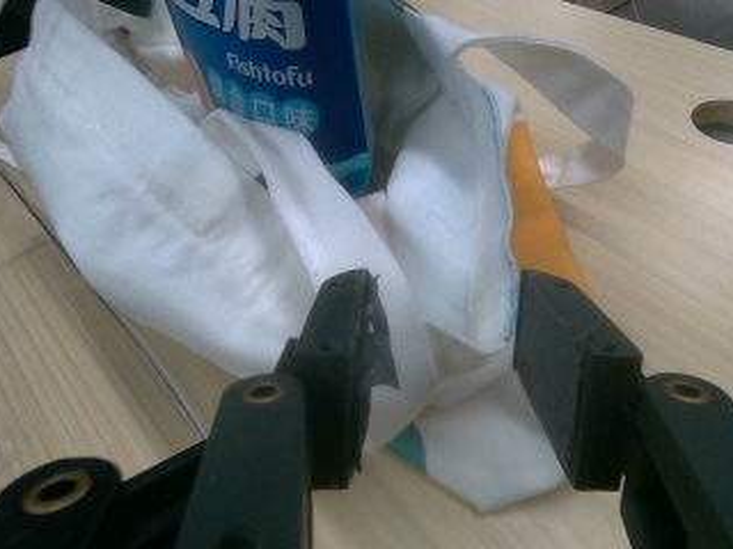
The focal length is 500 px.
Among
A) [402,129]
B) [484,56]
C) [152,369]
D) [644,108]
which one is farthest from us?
[484,56]

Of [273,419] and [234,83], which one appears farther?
[234,83]

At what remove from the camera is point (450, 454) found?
18.7 centimetres

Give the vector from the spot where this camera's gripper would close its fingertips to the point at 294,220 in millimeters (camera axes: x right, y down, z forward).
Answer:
(-36, -21, 28)

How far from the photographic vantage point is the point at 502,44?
0.584ft

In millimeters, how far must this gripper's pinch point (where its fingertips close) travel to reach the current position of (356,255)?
30

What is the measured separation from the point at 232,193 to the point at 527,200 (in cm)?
14.1

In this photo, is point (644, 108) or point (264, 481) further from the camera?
point (644, 108)

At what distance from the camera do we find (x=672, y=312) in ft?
0.73

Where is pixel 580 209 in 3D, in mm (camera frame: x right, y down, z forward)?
(119, -36, 270)

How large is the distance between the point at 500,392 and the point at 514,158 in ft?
0.40

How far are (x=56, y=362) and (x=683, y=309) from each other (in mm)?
305

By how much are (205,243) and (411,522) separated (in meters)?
0.13

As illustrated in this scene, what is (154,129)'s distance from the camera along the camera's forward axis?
0.17 m

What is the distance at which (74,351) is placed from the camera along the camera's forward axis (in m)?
0.26

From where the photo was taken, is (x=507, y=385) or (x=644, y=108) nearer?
(x=507, y=385)

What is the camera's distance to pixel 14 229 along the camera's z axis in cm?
32.9

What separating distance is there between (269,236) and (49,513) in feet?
0.37

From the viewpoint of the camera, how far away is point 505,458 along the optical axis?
181 mm

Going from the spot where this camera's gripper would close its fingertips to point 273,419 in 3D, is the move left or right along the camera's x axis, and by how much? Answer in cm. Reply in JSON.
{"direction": "left", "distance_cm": 2.7}

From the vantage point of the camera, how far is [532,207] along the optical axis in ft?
0.77

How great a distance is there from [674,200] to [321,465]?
0.27 meters

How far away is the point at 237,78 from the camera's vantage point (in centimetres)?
18.6

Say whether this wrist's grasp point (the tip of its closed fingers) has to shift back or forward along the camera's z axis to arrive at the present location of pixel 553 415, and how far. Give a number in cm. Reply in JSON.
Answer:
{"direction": "back", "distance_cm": 3.2}

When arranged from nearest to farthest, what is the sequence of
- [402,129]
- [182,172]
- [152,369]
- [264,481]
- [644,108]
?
[264,481] < [182,172] < [402,129] < [152,369] < [644,108]

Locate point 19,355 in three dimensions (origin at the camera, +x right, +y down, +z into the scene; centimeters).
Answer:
(-17.5, 4.1, 26.2)

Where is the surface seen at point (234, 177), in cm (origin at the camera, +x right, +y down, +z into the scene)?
(-4.3, -3.2, 16.6)
